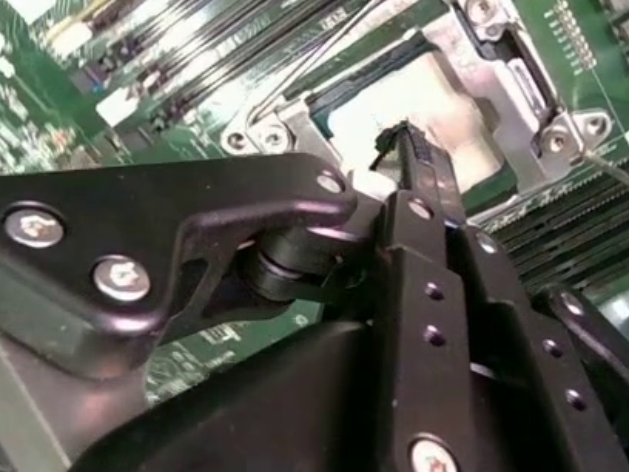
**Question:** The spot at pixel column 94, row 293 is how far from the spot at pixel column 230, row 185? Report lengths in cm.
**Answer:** Approximately 3.5 centimetres.

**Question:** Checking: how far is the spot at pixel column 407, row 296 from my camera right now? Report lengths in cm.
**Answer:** It's roughly 9.1 centimetres from the lens.

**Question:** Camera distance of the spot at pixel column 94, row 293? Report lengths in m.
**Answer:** Maybe 0.072 metres.

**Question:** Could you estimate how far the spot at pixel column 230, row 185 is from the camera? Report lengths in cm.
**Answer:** Around 10.2 centimetres.

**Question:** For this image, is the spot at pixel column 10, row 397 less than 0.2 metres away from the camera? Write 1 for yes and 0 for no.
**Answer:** 1

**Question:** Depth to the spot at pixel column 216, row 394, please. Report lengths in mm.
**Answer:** Roughly 72 millimetres from the viewpoint.

